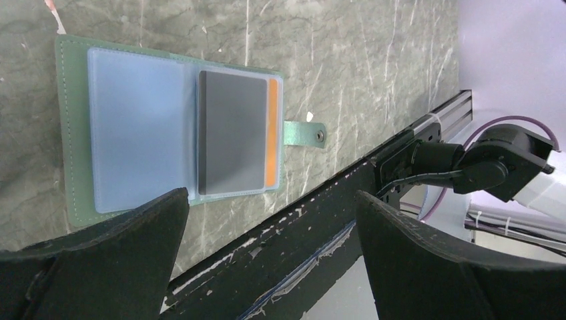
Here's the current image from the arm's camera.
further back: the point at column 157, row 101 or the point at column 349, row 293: point at column 349, row 293
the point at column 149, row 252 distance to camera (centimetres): 10.7
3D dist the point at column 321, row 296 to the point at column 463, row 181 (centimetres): 22.3
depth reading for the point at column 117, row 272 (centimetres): 8.6
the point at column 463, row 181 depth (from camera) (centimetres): 35.4
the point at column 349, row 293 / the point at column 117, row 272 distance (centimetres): 33.2
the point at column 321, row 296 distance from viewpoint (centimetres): 32.1
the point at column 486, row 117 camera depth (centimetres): 60.4
